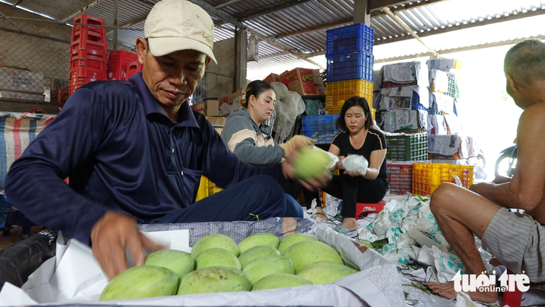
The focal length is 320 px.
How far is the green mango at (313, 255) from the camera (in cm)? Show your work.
Opposite edges: (283, 254), (343, 263)
Physical size ≈ 17.2 cm
Size in the image = √((343 − 283)² + (263 − 254)²) = 61 px
Depth = focal length × physical size ÷ size in the image = 320 × 17.2 ÷ 61 = 90.2 cm
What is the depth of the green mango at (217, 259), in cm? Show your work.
Opposite edges: (194, 259), (238, 260)
Physical size ≈ 11.8 cm
Size in the image = √((238 − 194)² + (260 − 259)²) = 44 px
Depth = focal length × physical size ÷ size in the image = 320 × 11.8 ÷ 44 = 85.8 cm
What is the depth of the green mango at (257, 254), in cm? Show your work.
Opposite edges: (239, 262), (278, 249)
Physical size ≈ 11.5 cm
Size in the image = √((278 − 239)² + (262 − 249)²) = 41 px
Depth = focal length × physical size ÷ size in the image = 320 × 11.5 ÷ 41 = 89.8 cm
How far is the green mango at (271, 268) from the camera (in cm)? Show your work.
Opposite edges: (245, 273), (292, 261)
Physical size ≈ 12.3 cm
Size in the image = √((292 − 245)² + (273 − 261)²) = 49 px
Depth = focal length × physical size ÷ size in the image = 320 × 12.3 ÷ 49 = 80.3 cm
